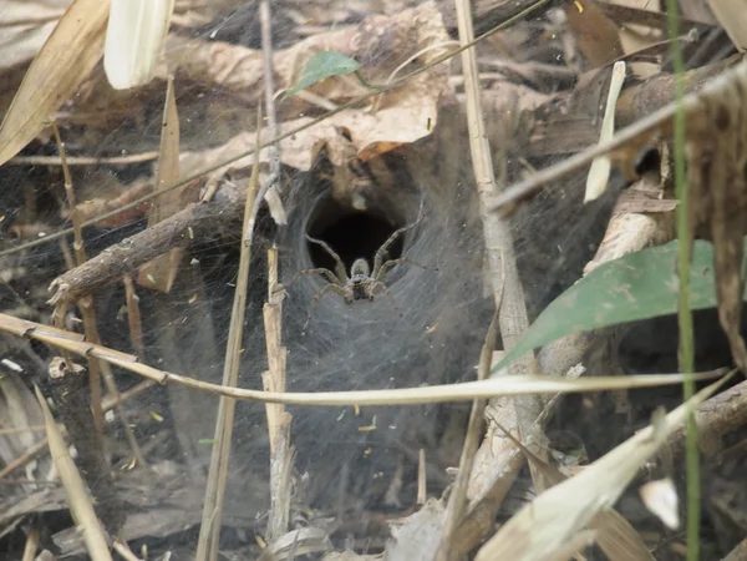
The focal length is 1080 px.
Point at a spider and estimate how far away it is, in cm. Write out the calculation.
Location: (357, 272)
Endpoints: (286, 287), (421, 220)
Apparent size = sqrt((421 - 286)**2 + (287 - 220)**2) = 151 px
Physical size ~ 5.5 cm
Distance from the camera = focal length * physical size / apparent size = 1080 * 5.5 / 151 = 39.3 cm
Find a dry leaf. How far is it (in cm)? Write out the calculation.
Location: (164, 203)
Endpoints: (159, 288), (172, 79)
Apparent size = sqrt((172 - 159)**2 + (288 - 79)**2) = 209 px
Physical size ~ 6.2 cm
Distance from the camera = focal length * physical size / apparent size = 1080 * 6.2 / 209 = 32.0 cm
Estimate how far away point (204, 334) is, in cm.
32.8
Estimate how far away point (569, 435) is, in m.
0.32
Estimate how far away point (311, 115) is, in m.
0.33
